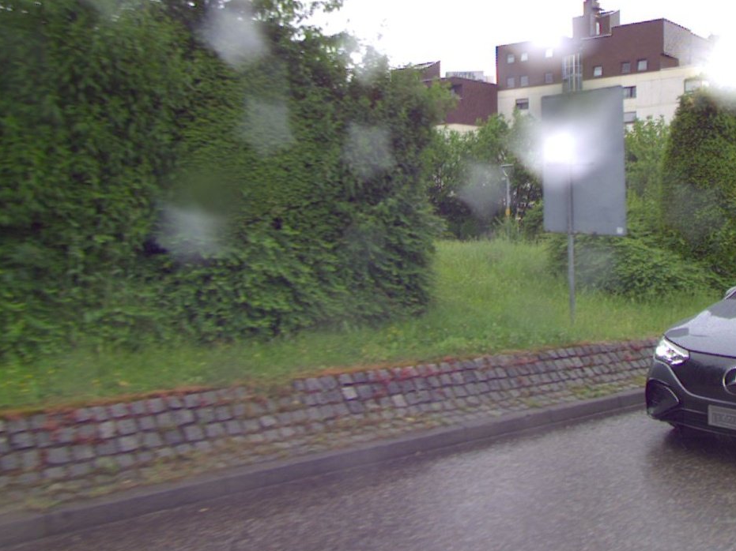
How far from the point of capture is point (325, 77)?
335 inches

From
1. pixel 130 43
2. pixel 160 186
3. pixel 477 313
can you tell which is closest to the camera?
pixel 130 43

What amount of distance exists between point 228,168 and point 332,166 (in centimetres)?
105

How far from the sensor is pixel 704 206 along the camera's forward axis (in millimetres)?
11751

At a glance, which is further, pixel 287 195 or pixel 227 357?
pixel 287 195

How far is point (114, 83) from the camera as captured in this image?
6606 millimetres

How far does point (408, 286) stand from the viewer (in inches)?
346

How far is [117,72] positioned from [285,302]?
244 centimetres

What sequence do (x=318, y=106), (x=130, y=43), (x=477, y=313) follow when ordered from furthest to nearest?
(x=477, y=313) → (x=318, y=106) → (x=130, y=43)

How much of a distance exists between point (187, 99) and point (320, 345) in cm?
252

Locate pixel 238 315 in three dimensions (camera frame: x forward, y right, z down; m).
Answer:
(7.24, -1.17, 0.35)

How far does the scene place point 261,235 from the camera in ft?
24.4

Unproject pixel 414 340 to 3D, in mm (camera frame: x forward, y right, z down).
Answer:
(7300, 441, 581)

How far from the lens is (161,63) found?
6.97 m

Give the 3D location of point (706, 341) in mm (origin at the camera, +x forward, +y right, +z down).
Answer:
(5700, 2500, 467)

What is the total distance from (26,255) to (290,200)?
2.46 metres

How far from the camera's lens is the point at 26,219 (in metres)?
6.27

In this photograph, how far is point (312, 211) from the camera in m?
7.84

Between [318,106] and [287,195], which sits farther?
[318,106]

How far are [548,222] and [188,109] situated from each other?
4.53 meters

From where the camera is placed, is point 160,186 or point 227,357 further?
point 160,186

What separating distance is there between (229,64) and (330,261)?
2.11 meters

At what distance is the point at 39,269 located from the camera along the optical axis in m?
6.48
